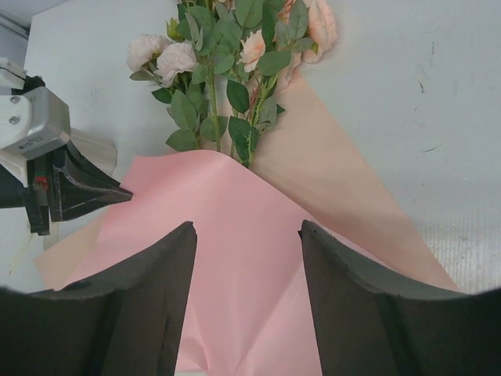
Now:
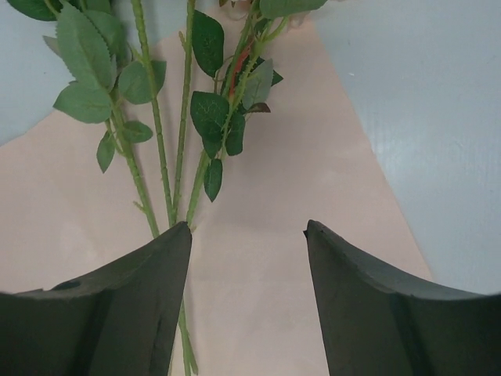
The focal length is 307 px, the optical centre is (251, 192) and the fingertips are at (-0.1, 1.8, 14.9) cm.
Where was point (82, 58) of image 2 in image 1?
[181, 114]
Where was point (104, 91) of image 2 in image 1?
[191, 132]
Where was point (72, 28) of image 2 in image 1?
[178, 100]
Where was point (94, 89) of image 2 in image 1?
[186, 130]
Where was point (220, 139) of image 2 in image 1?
[246, 147]
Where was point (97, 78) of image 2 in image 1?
[188, 124]
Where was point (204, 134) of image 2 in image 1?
[236, 141]
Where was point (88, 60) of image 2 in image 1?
[184, 115]
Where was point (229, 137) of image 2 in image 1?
[252, 145]
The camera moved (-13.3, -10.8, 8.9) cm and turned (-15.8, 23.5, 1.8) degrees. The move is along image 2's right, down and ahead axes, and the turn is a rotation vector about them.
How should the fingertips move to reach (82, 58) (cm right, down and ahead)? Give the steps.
Match in image 1: (181, 114)
Lens distortion: small
Corrected for the turn = (181, 114) rotated by (15.8, -23.5, -1.8) degrees = (-4, -13)
Parallax in x = -4 − 82 = -86 px
Pixels from centre = -4 − 251 = -255 px
Depth = (focal length × move right − pixels from centre × move ahead) / parallax = (307 × (-13.3) − (-255) × 8.9) / (-86) = (-4083.1 − (-2269.5)) / (-86) = -1813.6 / (-86) = 21.1 cm
Right of the camera ≈ -11.8 cm
Down from the camera ≈ -9.3 cm
Offset = (right, down, depth) − fingertips = (-11.8, -9.3, 21.1) − (-0.1, 1.8, 14.9) = (-11.7, -11.1, 6.2) cm
If I closed now, would that point be between the fingertips? no
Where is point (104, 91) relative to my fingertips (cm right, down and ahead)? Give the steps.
Match in image 1: (191, 132)
Lens distortion: small
Corrected for the turn = (191, 132) rotated by (15.8, -23.5, -1.8) degrees = (17, 16)
Parallax in x = 17 − 104 = -87 px
Pixels from centre = 17 − 251 = -234 px
Depth = (focal length × move right − pixels from centre × move ahead) / parallax = (307 × (-13.3) − (-234) × 8.9) / (-87) = (-4083.1 − (-2082.6)) / (-87) = -2000.5 / (-87) = 23.0 cm
Right of the camera = (x − centre x) × depth / focal length = (104 − 251) × 23.0 / 307 = -11.0 cm
Down from the camera = (y − centre y) × depth / focal length = (91 − 192) × 23.0 / 307 = -7.6 cm
Offset = (right, down, depth) − fingertips = (-11.0, -7.6, 23.0) − (-0.1, 1.8, 14.9) = (-10.9, -9.4, 8.1) cm
If I closed now, would that point be between the fingertips? no
